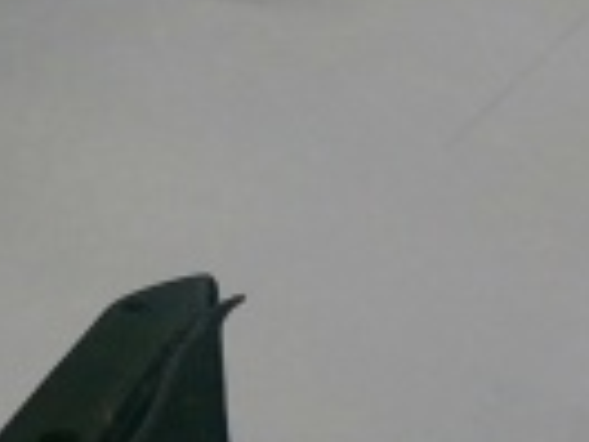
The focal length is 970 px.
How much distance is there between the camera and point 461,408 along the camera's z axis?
165 millimetres

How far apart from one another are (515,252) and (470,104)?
6.2cm

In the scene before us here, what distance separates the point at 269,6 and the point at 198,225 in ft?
0.377

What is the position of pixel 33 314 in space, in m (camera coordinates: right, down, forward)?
(-0.054, 0.020, 0.211)

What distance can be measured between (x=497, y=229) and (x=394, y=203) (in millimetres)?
26

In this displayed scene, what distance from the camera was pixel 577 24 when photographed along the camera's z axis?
10.72 inches

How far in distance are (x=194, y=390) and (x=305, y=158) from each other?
15.5 cm

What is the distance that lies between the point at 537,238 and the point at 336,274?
43 millimetres

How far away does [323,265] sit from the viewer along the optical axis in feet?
0.676

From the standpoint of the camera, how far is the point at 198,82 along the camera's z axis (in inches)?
11.22

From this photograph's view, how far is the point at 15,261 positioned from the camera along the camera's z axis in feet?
0.752

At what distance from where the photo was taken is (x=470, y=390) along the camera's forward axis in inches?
6.62

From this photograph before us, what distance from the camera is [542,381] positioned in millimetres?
166

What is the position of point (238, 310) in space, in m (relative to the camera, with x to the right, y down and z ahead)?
(-0.011, 0.018, 0.200)

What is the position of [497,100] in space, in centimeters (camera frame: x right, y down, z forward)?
(5.2, -3.0, 24.6)

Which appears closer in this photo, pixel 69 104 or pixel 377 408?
pixel 377 408

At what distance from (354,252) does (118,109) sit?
0.333ft

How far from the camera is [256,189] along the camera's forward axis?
0.769ft

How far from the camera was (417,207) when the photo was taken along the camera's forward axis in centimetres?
21.6
